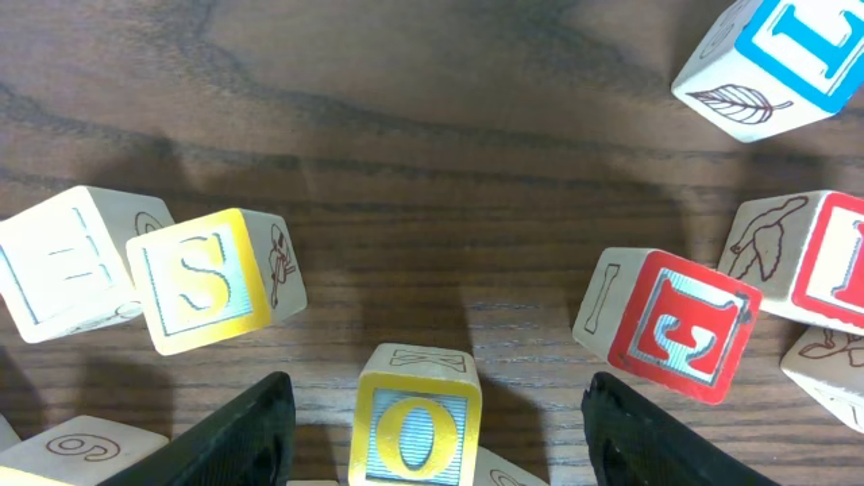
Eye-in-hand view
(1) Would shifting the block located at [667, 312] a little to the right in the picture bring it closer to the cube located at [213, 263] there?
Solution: No.
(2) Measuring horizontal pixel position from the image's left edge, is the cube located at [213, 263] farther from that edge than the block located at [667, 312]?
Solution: No.
